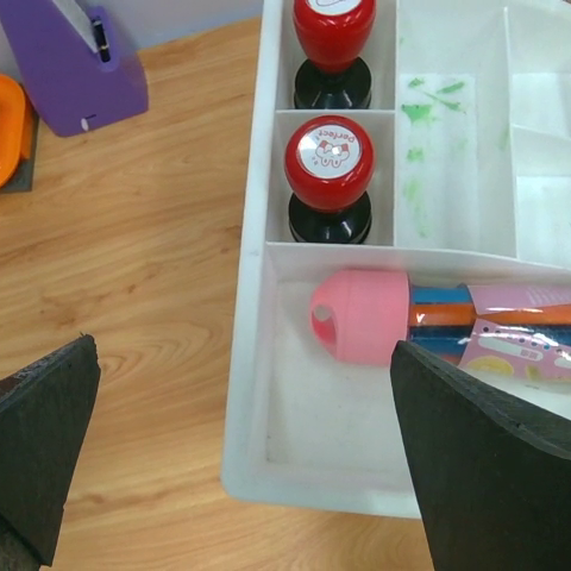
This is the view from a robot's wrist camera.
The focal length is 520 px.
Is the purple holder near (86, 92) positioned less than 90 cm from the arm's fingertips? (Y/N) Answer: Y.
